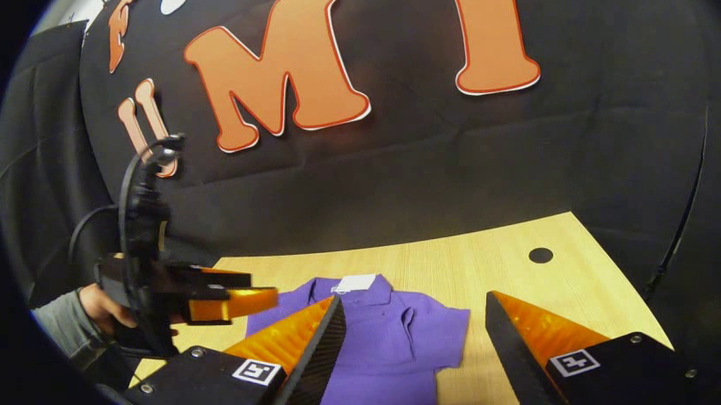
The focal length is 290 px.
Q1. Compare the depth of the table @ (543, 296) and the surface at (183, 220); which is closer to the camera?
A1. the table @ (543, 296)

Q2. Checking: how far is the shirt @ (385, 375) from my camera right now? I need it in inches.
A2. 14.2 inches

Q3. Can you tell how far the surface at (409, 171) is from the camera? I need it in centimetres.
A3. 55.8 centimetres

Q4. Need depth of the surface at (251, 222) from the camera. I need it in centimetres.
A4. 72.8 centimetres

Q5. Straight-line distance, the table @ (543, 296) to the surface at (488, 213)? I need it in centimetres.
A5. 26.7 centimetres

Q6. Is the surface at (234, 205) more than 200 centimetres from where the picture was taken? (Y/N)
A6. N

